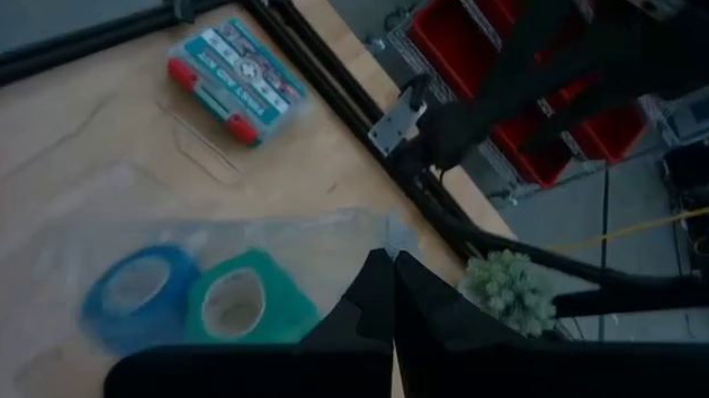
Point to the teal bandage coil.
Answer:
(243, 300)

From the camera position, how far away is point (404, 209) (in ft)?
2.042

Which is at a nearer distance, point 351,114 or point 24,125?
point 24,125

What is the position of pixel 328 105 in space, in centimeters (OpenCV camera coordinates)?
(-4.3, -15.3, 59.7)

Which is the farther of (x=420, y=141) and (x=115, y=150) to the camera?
(x=420, y=141)

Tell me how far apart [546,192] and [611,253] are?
1.056 metres

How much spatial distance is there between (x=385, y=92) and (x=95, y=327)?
56.9 cm

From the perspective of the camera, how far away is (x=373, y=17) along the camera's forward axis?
88.04 inches

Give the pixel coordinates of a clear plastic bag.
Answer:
(221,237)

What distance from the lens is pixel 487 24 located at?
161.0 centimetres

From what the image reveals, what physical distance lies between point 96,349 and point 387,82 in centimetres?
61.3

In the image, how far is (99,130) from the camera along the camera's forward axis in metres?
0.383

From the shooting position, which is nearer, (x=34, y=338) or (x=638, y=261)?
(x=34, y=338)

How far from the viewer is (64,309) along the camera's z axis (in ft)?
1.037

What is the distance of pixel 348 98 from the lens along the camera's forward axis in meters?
0.612

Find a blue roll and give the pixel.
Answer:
[135, 291]

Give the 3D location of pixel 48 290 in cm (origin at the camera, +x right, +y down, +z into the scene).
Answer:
(-26.6, 8.0, 31.5)

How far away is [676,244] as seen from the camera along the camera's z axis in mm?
4514

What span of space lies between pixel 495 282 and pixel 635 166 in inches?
211.48

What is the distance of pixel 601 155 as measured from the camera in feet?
5.801
